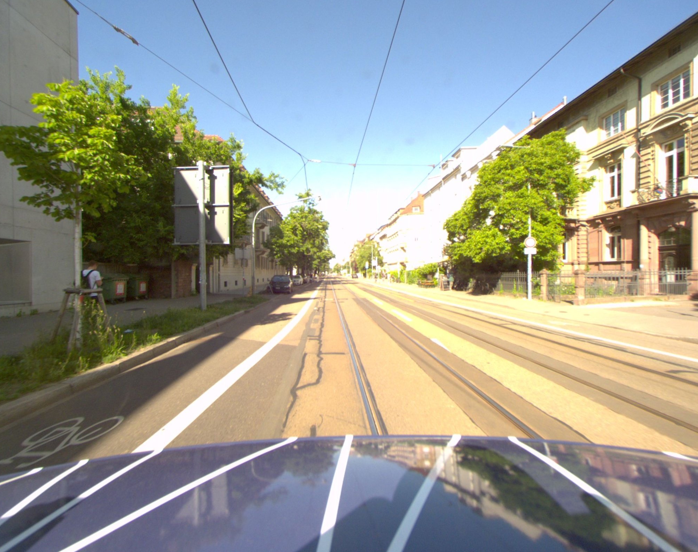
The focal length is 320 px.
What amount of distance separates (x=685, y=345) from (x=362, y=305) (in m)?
12.0

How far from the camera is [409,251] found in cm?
7520

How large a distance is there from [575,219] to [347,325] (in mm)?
19824

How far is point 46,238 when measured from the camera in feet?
38.0

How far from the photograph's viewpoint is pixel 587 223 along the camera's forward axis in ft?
69.7

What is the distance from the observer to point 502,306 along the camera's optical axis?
56.4 feet

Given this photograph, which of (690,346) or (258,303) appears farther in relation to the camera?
(258,303)

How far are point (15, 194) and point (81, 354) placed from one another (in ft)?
28.9

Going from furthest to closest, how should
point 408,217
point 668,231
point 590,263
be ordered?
point 408,217
point 590,263
point 668,231

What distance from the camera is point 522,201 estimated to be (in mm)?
17673

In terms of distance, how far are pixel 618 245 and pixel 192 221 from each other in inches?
1045

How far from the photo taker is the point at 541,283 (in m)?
17.1

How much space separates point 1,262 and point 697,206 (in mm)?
27900

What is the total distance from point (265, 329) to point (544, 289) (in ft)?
48.6

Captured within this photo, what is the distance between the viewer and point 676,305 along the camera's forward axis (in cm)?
1444

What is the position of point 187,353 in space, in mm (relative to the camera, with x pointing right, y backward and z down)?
(-3623, -7117, 1722)

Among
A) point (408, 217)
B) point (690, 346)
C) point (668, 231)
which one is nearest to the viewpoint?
point (690, 346)

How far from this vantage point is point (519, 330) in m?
9.82

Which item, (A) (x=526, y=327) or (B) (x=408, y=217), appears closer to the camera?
(A) (x=526, y=327)

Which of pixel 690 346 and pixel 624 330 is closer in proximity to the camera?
pixel 690 346

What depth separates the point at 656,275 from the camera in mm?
16935

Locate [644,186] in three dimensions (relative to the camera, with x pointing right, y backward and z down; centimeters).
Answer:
(1612, -1731, -487)

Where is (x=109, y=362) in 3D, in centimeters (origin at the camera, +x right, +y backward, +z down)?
(-428, -567, 154)
